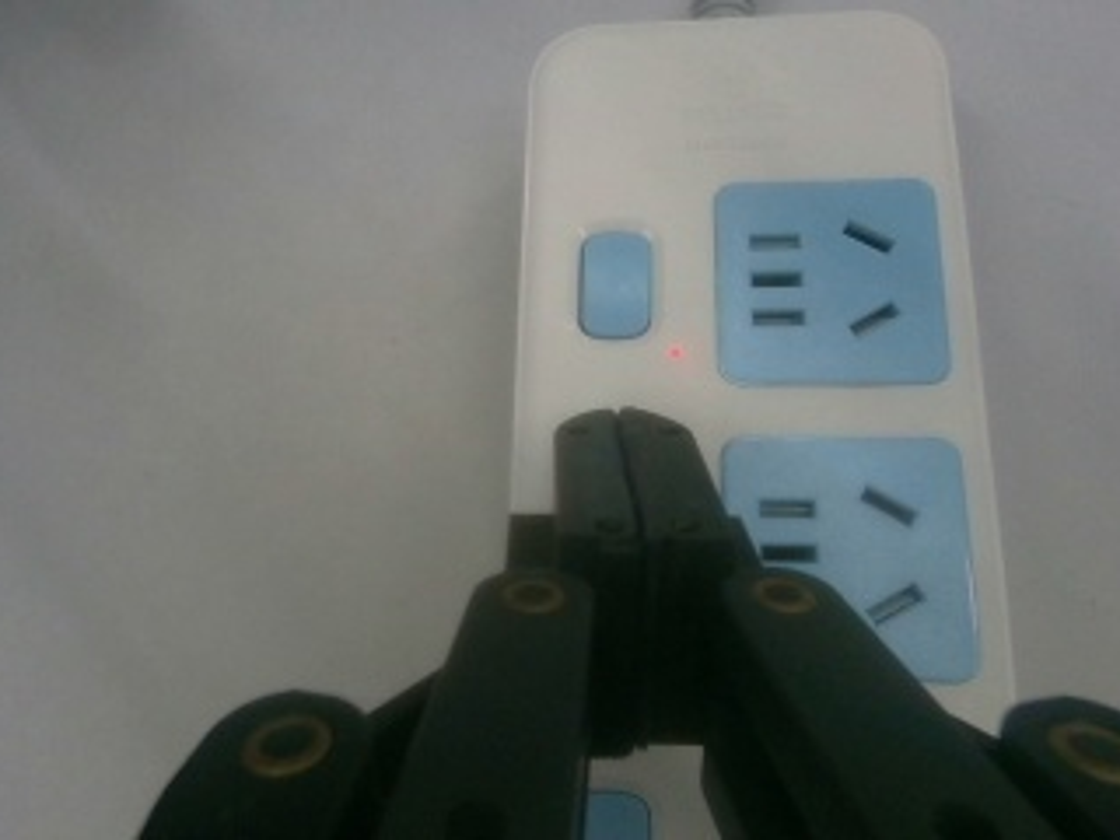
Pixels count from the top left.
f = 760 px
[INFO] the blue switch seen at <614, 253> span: 1.7 cm.
